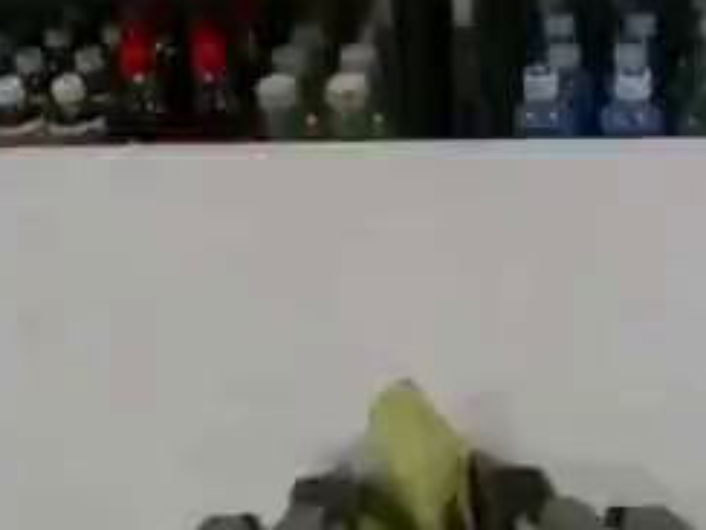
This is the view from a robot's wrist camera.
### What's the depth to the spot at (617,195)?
27.1 cm

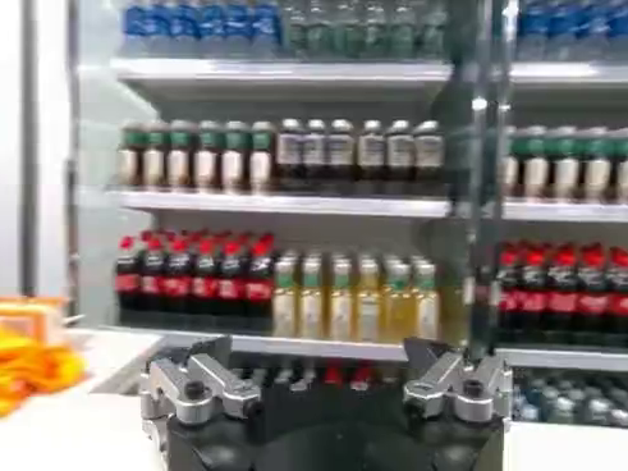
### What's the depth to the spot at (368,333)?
105.7 cm

